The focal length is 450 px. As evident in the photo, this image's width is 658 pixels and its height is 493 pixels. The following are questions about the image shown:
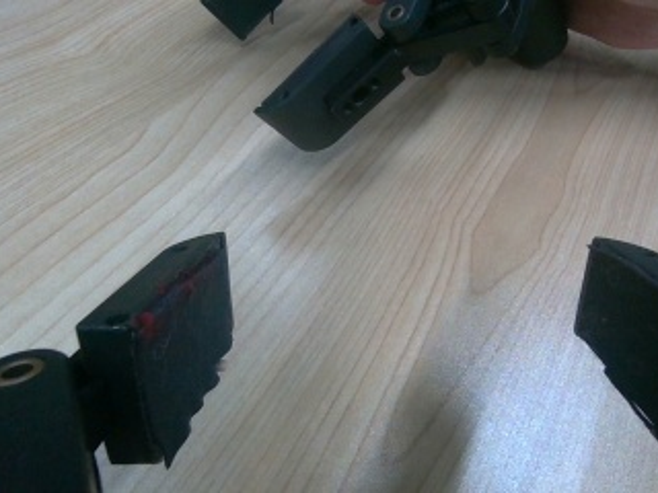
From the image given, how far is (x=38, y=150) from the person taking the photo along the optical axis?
161 mm

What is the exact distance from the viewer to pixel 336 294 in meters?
0.137

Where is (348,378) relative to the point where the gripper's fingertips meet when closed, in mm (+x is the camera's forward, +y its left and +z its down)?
(11, 13, 29)

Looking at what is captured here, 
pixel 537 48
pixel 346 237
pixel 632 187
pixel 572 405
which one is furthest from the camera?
pixel 537 48

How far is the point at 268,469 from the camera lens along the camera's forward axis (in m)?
0.111

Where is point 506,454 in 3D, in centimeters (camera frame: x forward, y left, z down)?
(11.4, -4.7, 5.5)

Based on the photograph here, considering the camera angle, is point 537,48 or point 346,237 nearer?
point 346,237

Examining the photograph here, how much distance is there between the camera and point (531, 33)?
185mm

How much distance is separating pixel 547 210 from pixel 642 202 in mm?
43

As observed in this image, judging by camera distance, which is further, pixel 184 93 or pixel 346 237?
pixel 184 93

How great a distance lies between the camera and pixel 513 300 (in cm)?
13.9

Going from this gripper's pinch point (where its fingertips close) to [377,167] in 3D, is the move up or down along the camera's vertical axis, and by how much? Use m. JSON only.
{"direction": "up", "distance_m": 0.037}

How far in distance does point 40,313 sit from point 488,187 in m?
0.150

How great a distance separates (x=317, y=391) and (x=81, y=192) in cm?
10.1

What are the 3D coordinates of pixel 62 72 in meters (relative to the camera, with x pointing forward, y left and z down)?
(0.183, 0.104, -0.068)

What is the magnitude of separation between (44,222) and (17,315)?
3.1cm

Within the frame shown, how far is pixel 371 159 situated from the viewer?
16.9 cm

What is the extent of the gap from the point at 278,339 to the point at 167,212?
5.8 cm

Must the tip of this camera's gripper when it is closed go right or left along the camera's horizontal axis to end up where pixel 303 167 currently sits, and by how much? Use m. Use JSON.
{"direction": "left", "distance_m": 0.028}

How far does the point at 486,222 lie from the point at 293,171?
72 mm

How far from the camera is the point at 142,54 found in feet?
0.631

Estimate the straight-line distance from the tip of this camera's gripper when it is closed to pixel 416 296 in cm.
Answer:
2.9

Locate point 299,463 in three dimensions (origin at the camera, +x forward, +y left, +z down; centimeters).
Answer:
(11.2, 0.7, 5.4)

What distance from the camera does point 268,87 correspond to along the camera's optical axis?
18.7 cm

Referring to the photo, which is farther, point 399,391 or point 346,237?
point 346,237

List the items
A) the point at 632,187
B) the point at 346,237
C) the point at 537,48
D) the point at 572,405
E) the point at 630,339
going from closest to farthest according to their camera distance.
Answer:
the point at 630,339, the point at 572,405, the point at 346,237, the point at 632,187, the point at 537,48

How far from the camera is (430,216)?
156mm
